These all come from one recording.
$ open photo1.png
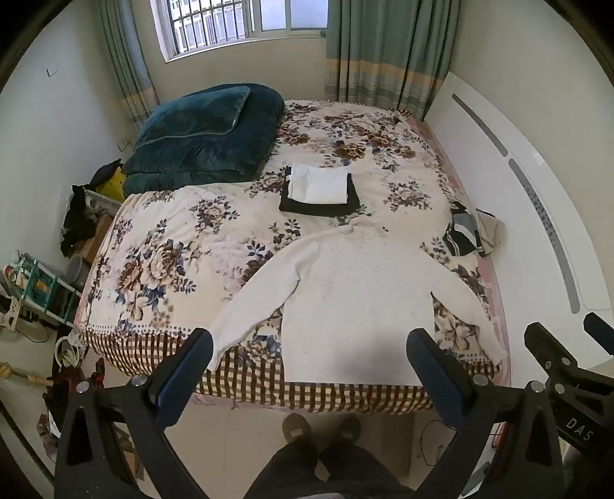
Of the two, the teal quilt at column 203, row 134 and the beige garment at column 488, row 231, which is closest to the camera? the beige garment
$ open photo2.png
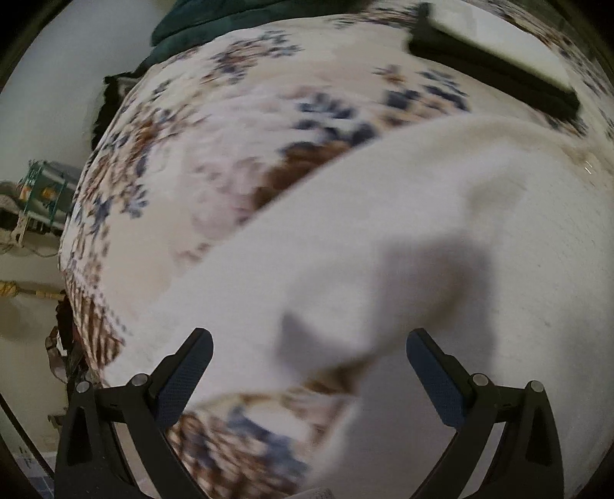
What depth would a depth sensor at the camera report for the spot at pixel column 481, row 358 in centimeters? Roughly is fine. about 14 cm
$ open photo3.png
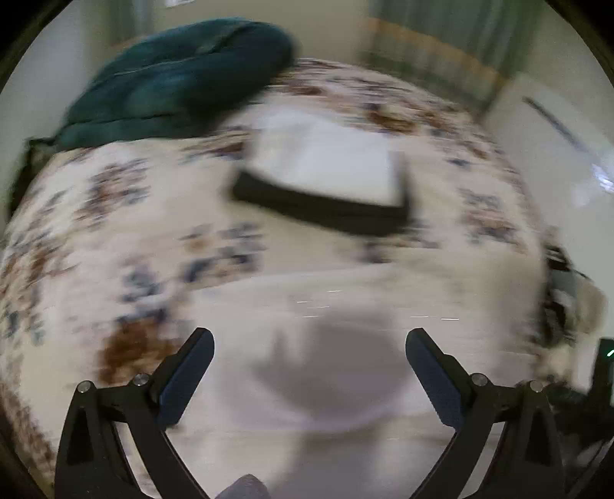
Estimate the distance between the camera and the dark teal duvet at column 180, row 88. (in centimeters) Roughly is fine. about 31 cm
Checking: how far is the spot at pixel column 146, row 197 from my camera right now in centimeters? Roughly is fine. about 29 cm
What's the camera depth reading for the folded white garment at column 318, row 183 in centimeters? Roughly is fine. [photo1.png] about 86 cm
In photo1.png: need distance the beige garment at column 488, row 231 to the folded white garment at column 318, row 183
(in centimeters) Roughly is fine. about 74 cm
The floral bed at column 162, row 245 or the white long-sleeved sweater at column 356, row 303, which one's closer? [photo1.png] the white long-sleeved sweater
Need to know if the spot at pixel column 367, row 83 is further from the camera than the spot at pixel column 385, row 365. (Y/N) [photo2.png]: Y
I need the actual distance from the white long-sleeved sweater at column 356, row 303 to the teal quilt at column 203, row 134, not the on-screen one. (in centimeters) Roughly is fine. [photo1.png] about 99 cm
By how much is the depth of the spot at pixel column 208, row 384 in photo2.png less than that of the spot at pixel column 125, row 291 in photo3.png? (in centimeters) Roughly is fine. 3 cm
